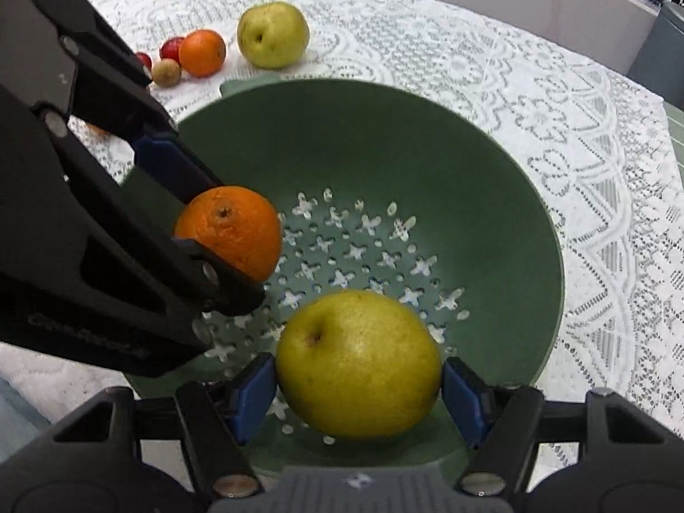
To nest the orange at (234,222) onto the apple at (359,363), which horizontal direction must the orange at (234,222) move as the camera sees it: right or left?
Answer:
Right.
In the camera image, which way should you move to go from the orange at (234,222) toward the apple, left or right?
Answer:
Right.
